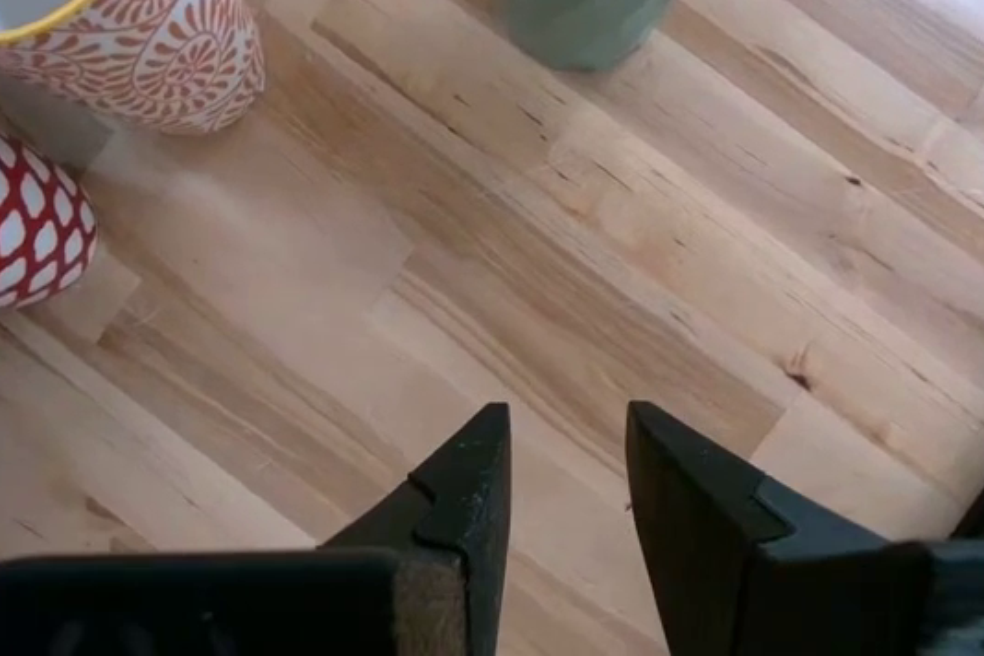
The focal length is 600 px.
Input: From the tips of the fingers, how far is it to the yellow-rimmed patterned mug at pixel (x=148, y=56)?
a: 18.0 cm
b: 26.9 cm
Output: a
